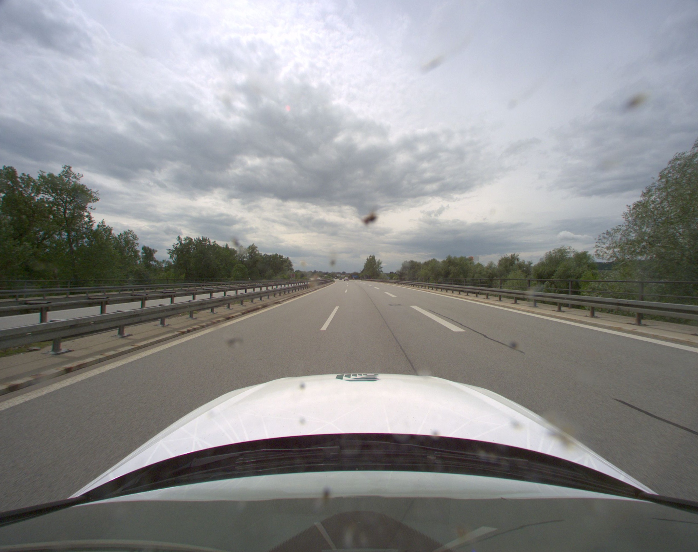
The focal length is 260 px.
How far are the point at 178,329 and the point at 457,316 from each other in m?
8.96

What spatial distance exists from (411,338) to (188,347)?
518 centimetres

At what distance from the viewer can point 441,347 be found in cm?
547

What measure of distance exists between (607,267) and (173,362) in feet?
50.4

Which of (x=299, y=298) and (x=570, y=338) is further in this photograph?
(x=299, y=298)

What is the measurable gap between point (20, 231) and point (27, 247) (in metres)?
10.2

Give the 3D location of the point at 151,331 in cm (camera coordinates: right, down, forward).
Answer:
(-544, 153, 703)

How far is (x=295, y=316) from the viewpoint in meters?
10.3

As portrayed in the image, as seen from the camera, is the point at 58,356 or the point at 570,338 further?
the point at 570,338

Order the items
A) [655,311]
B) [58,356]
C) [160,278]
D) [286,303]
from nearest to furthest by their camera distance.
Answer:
[58,356] → [655,311] → [286,303] → [160,278]

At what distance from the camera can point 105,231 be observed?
141 feet

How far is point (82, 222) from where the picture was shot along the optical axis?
42.4 metres

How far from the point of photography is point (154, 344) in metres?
6.19

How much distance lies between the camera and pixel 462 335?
6.50 metres

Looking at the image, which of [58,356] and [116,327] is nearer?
[58,356]

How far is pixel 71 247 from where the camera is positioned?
40.6 m

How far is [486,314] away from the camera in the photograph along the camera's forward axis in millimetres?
9495

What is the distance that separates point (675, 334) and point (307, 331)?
851cm

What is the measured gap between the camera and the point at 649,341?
544 cm

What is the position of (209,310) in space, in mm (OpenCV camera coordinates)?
(-6034, 1472, 10954)

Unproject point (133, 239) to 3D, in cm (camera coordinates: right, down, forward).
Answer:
(-5187, -804, 6160)

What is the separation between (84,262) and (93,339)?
162 feet

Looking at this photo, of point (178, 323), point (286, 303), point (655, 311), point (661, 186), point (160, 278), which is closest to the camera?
point (655, 311)
